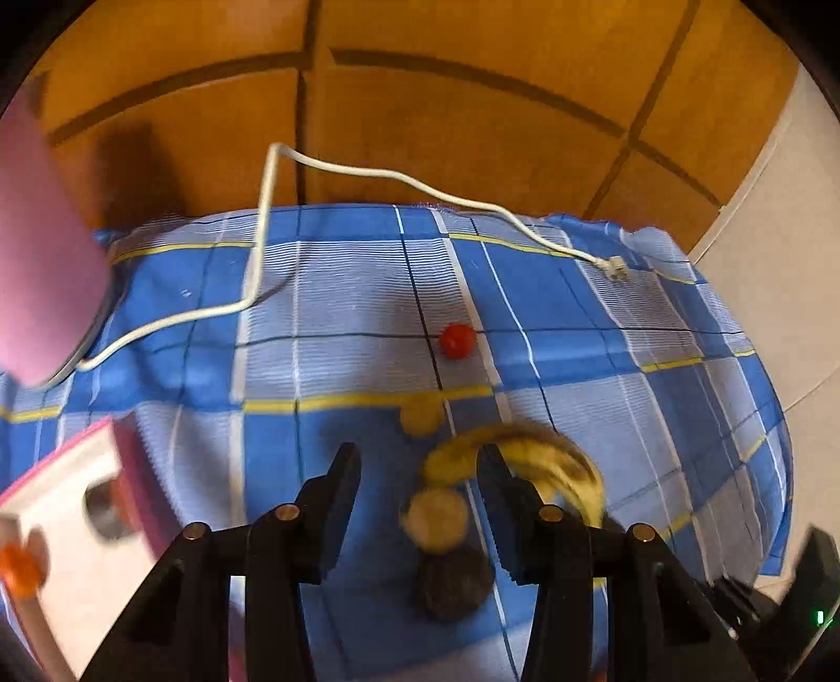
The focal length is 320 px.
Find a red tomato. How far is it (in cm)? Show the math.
Position in the image: (459, 337)
Opposite edges: (439, 341), (475, 341)
Span in the image = 475 - 439 = 36 px
Real span: about 2.5 cm
Depth = focal length * real span / span in the image = 320 * 2.5 / 36 = 22.2 cm
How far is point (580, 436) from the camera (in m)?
0.217
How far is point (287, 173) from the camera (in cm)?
26.8
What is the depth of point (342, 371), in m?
0.201
